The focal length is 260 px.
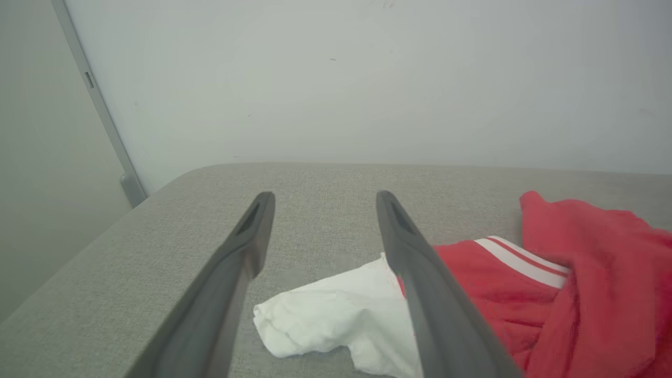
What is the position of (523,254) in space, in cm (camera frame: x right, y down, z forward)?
(16.8, 6.4, 22.3)

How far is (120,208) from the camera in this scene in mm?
724

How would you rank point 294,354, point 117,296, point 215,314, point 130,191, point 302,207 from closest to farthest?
1. point 215,314
2. point 294,354
3. point 117,296
4. point 302,207
5. point 130,191

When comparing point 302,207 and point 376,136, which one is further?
point 376,136

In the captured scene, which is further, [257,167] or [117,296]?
[257,167]

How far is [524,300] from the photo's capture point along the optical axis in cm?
20.3

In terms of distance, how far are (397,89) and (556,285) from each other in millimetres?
447

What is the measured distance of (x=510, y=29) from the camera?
0.466 meters

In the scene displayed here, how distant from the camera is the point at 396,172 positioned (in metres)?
0.426

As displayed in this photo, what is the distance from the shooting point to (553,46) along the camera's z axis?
1.537 feet

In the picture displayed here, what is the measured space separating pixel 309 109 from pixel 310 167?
7.76 inches

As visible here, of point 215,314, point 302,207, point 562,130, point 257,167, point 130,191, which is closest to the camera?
point 215,314

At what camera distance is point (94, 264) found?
0.283 m

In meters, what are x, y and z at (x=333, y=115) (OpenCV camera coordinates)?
(-0.001, -0.154, 0.593)

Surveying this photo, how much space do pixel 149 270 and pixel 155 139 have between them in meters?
0.560

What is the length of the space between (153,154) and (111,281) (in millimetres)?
572

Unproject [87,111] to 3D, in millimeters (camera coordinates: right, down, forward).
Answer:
(-608, -176, 610)

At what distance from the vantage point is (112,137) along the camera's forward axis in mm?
683

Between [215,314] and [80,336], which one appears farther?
[80,336]

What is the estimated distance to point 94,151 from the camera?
2.095 feet

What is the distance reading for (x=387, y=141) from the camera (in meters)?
0.605

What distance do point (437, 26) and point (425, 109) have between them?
15.8cm

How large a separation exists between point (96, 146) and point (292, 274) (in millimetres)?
718
